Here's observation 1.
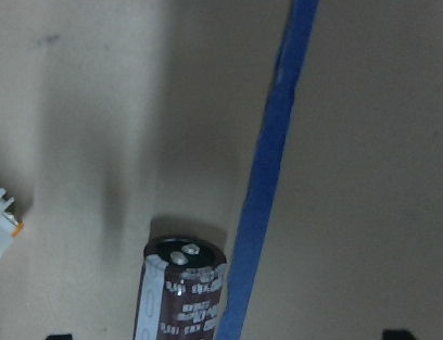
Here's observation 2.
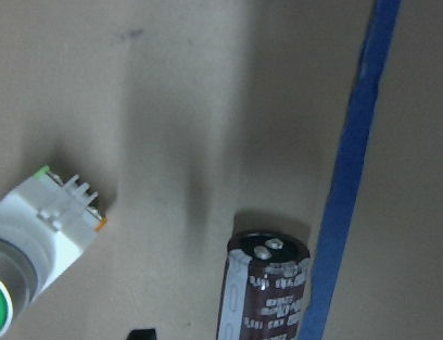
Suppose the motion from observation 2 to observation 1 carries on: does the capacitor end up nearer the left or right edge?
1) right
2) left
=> 2
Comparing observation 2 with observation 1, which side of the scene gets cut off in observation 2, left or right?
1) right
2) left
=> 1
